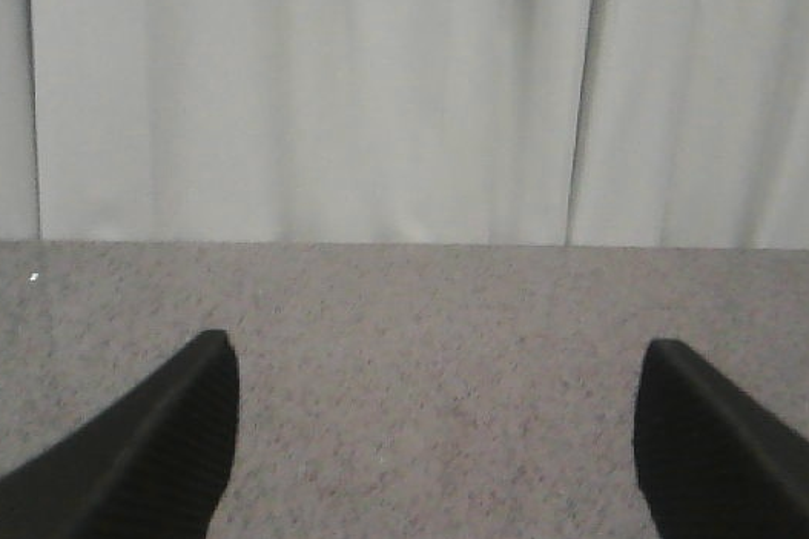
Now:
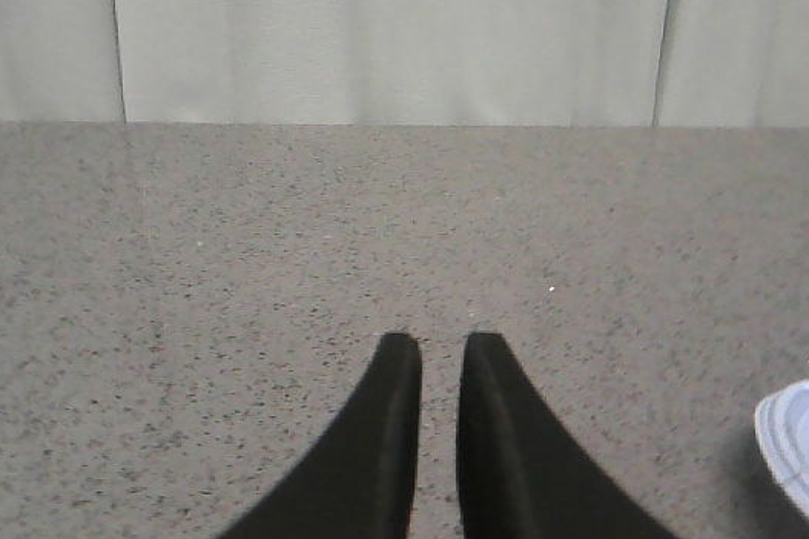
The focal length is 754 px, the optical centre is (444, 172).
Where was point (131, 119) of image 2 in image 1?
[46, 236]
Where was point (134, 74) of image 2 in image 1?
[53, 191]
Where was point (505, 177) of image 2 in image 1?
[423, 302]
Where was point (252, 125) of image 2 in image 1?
[173, 241]
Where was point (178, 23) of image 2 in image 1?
[103, 143]
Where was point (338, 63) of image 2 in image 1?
[263, 182]
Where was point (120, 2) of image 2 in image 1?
[44, 122]
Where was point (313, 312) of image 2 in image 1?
hidden
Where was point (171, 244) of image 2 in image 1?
[79, 384]
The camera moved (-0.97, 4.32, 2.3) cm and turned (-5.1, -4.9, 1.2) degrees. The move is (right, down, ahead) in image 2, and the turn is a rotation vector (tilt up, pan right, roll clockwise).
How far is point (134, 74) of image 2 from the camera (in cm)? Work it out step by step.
Same point in image 1: (53, 191)
Lens distortion: small
Without the rotation = (53, 191) rotated by (5.1, 4.9, -1.2) degrees = (131, 132)
Disparity in y = 132 - 74 = 58 px
Pixels from centre = 132 - 172 = -40 px
Depth = (focal length * move down - pixels from centre * move ahead) / disparity = (754 * 4.32 - (-40) * 2.3) / 58 = (3257.28 - (-92)) / 58 = 3349.28 / 58 = 57.7 cm
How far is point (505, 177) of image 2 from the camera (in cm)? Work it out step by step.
Same point in image 1: (423, 302)
Lens distortion: small
Without the rotation = (423, 302) rotated by (5.1, 4.9, -1.2) degrees = (489, 234)
Disparity in y = 234 - 177 = 57 px
Pixels from centre = 234 - 172 = 62 px
Depth = (focal length * move down - pixels from centre * move ahead) / disparity = (754 * 4.32 - 62 * 2.3) / 57 = (3257.28 - 142.6) / 57 = 3114.68 / 57 = 54.6 cm
